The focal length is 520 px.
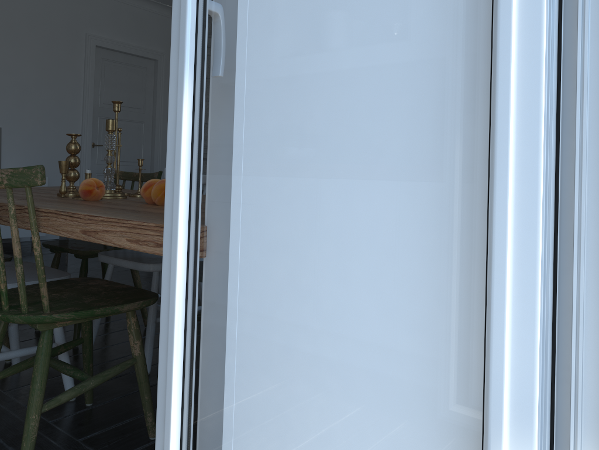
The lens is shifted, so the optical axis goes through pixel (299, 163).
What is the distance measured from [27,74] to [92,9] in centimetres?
118

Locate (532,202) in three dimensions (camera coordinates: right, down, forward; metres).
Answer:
(0.22, 0.04, 0.48)

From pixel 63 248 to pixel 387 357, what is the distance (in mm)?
14746

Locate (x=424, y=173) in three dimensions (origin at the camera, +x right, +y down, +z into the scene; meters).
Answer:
(4.06, 0.31, 16.75)

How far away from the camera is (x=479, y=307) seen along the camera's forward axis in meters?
15.8

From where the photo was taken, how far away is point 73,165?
6.59 ft

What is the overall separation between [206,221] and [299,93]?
16.2ft

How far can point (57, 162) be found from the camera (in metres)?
6.00

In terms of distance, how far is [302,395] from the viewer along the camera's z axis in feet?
48.9

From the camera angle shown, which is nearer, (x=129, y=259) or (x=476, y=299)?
(x=129, y=259)

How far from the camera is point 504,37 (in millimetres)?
498

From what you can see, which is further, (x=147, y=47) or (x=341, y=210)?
(x=341, y=210)

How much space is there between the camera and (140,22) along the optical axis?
6.86 m

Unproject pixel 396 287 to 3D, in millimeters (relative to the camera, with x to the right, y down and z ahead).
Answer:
(3076, 3926, 16269)

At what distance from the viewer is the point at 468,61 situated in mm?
16343

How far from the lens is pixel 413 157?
661 inches

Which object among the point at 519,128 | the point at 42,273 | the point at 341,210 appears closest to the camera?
the point at 519,128

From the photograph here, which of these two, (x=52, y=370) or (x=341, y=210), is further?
(x=341, y=210)

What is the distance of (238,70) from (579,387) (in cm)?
1574

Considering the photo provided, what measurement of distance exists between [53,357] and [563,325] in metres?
1.56

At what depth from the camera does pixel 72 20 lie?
6.13 metres

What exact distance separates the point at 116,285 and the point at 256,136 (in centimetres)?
1454

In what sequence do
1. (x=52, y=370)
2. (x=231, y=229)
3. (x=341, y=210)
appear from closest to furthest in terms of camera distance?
1. (x=52, y=370)
2. (x=231, y=229)
3. (x=341, y=210)
